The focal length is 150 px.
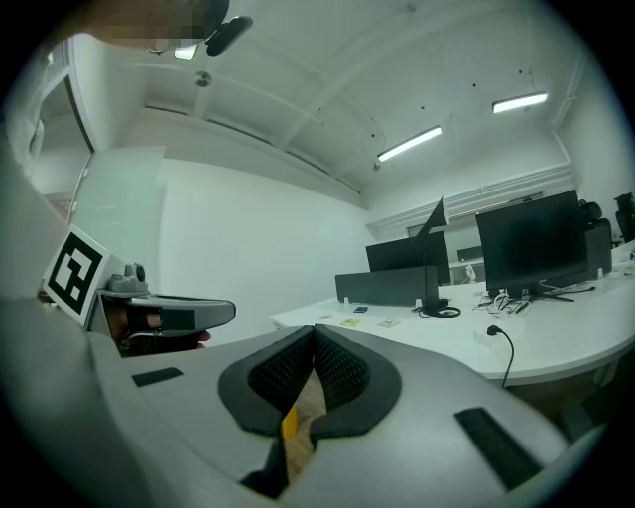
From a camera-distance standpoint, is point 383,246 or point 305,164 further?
point 305,164

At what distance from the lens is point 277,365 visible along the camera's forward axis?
65mm

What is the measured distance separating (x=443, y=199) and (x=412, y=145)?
2.25 meters

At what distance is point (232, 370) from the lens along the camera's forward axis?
1.88 inches

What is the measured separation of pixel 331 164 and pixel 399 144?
1737mm

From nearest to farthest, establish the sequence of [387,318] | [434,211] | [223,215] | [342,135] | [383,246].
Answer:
1. [434,211]
2. [387,318]
3. [383,246]
4. [223,215]
5. [342,135]

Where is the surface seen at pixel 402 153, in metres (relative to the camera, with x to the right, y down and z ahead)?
(2.011, -2.259, 2.821)

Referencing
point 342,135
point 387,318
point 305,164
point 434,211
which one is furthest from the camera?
point 305,164

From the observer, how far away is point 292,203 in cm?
234.6

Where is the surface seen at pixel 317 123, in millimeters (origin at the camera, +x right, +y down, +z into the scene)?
(27, -2312, 2237)

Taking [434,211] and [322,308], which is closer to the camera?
[434,211]

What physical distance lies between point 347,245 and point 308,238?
103.4 centimetres

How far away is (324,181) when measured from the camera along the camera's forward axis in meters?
3.30

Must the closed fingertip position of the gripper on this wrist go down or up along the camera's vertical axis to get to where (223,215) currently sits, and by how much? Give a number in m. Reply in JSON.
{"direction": "up", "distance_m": 0.472}

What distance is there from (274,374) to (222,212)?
196.1 centimetres

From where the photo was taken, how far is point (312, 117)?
5.493ft

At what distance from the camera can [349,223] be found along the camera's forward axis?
3.31m

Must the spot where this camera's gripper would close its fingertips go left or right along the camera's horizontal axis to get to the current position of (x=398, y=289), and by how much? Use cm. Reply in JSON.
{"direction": "right", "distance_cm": 56.1}

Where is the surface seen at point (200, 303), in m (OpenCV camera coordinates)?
(-0.112, 0.051, 0.121)

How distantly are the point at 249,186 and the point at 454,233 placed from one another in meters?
4.08

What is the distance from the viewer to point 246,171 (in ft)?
6.47

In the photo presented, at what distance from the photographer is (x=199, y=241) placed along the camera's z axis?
1.39m

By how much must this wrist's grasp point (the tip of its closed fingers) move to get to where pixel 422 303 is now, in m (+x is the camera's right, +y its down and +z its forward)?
(0.670, 0.274, 0.681)

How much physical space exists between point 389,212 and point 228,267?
3733 mm

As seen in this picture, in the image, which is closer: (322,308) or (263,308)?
(322,308)

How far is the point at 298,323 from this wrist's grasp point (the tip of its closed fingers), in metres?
0.87

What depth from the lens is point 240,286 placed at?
5.215ft
